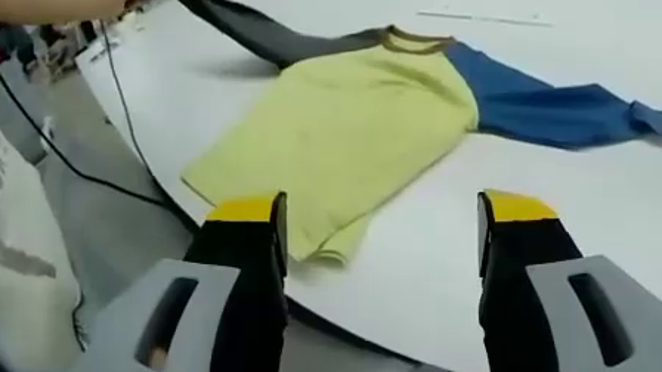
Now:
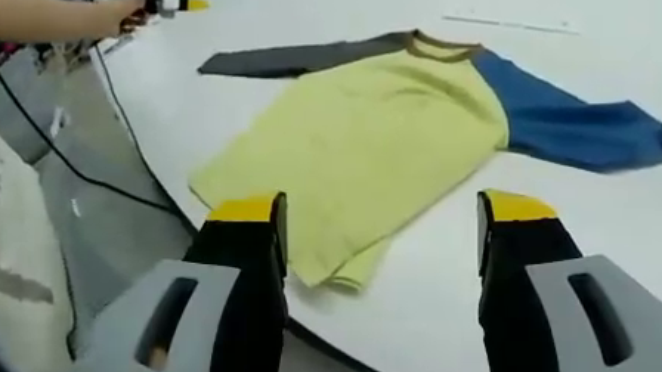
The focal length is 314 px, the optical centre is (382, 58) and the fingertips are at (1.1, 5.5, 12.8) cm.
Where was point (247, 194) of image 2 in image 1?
[244, 192]
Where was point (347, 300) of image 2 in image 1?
[334, 273]
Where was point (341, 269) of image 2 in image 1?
[326, 243]
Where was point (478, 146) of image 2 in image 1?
[450, 129]
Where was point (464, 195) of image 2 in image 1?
[440, 173]
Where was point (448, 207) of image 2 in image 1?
[425, 185]
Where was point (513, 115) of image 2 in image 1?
[484, 101]
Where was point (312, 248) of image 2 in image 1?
[299, 225]
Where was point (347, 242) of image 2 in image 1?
[332, 219]
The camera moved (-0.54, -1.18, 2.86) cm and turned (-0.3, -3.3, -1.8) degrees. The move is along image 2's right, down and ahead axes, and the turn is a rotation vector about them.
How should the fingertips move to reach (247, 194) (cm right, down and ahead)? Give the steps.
In image 1: (244, 192)
Lens distortion: too large to triangulate
Estimated depth ≈ 30.7 cm
Right of the camera ≈ -15.2 cm
Down from the camera ≈ 15.3 cm
From the fingertips = (right, down, depth) − fingertips = (-15.2, 15.3, 30.7) − (1.1, 5.5, 12.8) = (-16.3, 9.8, 17.9) cm
Between the fingers? no
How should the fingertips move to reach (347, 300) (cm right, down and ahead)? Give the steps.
In image 1: (334, 273)
Lens distortion: too large to triangulate
Estimated depth ≈ 19.7 cm
Right of the camera ≈ -2.8 cm
Down from the camera ≈ 19.6 cm
From the fingertips = (right, down, depth) − fingertips = (-2.8, 19.6, 19.7) − (1.1, 5.5, 12.8) = (-3.9, 14.1, 6.9) cm
Between the fingers? no
